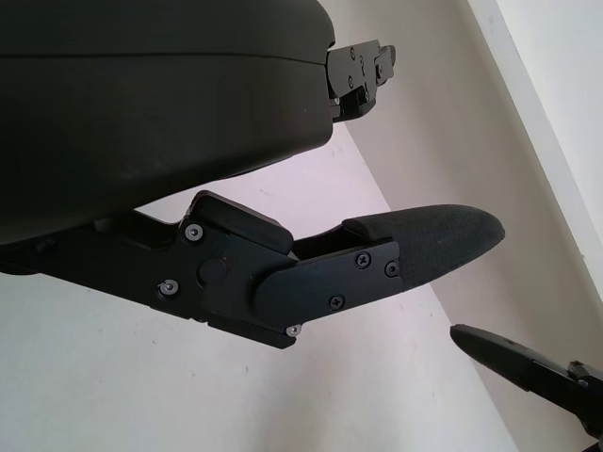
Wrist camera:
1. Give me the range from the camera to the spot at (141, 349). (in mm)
Around 188 mm
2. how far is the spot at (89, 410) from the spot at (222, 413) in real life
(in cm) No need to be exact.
Around 8 cm
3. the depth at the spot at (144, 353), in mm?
Around 188 mm
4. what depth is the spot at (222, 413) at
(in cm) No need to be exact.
Around 21 cm
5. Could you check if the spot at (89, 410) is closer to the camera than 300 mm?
Yes
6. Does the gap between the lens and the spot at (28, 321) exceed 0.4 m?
No
